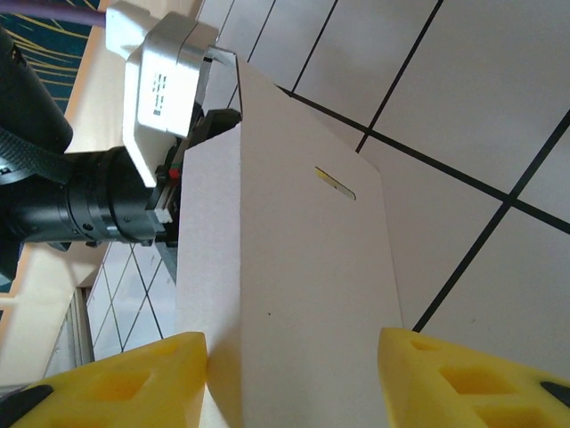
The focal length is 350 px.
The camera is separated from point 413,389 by 0.07 m.
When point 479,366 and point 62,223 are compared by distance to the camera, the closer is point 479,366.
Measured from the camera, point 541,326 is 0.15 m away.
